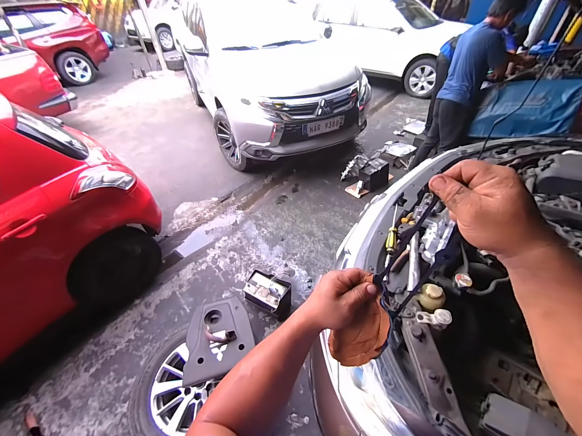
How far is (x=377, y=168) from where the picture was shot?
2.738 meters

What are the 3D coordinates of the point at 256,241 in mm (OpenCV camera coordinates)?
(-328, 226, 2384)

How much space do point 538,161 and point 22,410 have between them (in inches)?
119.95

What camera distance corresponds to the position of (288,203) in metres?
2.775

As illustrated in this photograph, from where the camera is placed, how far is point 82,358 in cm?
168.2

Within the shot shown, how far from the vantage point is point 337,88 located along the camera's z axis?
8.447 ft

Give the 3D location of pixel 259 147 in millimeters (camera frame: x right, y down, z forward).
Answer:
(-339, -744, 2654)

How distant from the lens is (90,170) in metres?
1.621

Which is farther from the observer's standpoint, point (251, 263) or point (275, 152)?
point (275, 152)

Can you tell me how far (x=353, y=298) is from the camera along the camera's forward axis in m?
0.372

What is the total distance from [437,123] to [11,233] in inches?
126.91

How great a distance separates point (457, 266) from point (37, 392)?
2391 millimetres

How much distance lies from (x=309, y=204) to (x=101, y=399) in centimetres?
221.4

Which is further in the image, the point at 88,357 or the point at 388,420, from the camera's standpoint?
the point at 88,357

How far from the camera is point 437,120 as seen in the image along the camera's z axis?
7.723ft

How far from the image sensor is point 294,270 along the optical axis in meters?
2.121

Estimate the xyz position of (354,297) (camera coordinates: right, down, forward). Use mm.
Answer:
(94, 118, 372)

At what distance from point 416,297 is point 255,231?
1867 mm

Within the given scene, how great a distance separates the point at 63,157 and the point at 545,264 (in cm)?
234.7

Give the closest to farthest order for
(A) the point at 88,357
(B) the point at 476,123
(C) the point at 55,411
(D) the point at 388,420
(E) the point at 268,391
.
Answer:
(E) the point at 268,391
(D) the point at 388,420
(C) the point at 55,411
(A) the point at 88,357
(B) the point at 476,123

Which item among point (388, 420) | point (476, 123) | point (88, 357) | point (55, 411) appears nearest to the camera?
point (388, 420)

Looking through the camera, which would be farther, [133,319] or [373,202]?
[133,319]

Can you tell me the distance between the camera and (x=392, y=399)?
0.580 metres
